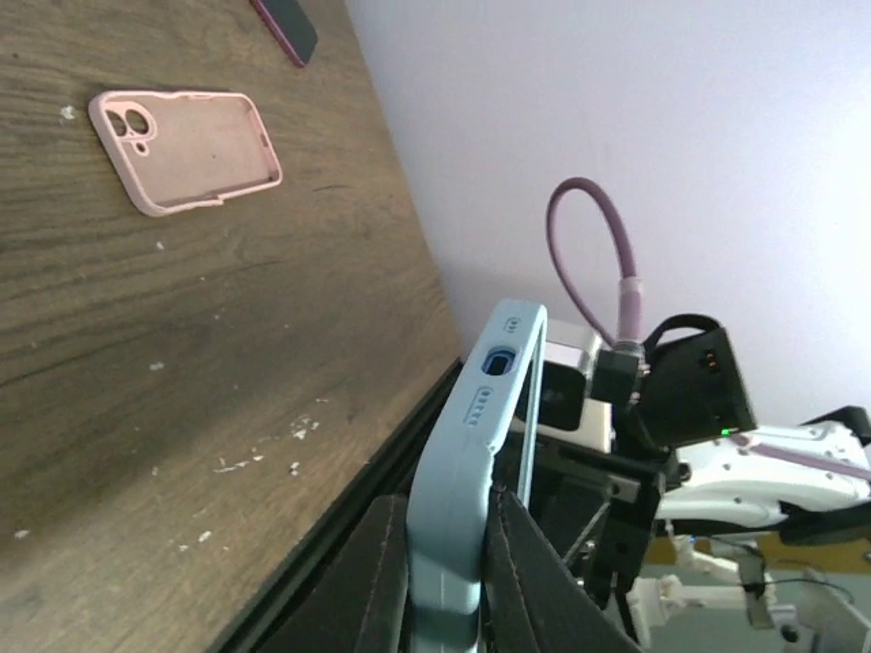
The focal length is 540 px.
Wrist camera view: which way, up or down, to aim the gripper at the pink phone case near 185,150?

Up, in the image.

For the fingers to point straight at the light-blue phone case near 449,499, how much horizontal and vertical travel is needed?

Roughly 0.1 cm to the right and 1.7 cm up.

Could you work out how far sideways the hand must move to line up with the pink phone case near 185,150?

Estimate: 18.0 cm to the left.

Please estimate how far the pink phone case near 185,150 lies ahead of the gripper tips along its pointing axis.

Approximately 31.8 cm.

